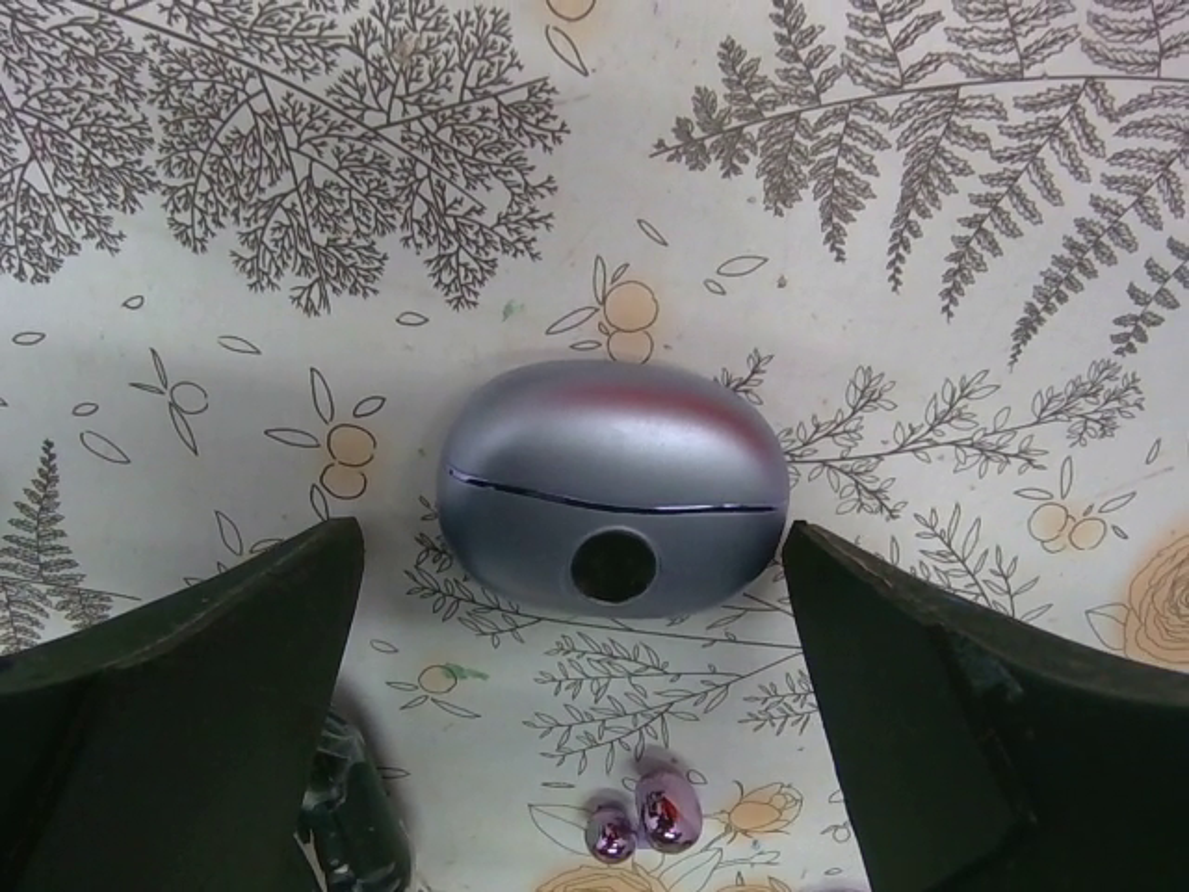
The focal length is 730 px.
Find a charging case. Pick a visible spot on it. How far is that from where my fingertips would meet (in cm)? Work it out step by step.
Where the fingertips would meet: at (573, 541), depth ≈ 14.9 cm
Charging case: at (614, 484), depth ≈ 12.0 cm
Forward = object depth - fingertip depth = 12.0 - 14.9 = -2.9 cm
Right of the fingertips ≈ 0.7 cm
Down from the fingertips ≈ -1.3 cm
Straight-line distance = sqrt(forward^2 + right^2 + down^2) = sqrt((-2.9)^2 + 0.7^2 + (-1.3)^2) = 3.3 cm
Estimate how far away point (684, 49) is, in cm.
12.2
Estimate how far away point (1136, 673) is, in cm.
7.9
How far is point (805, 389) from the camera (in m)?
0.146
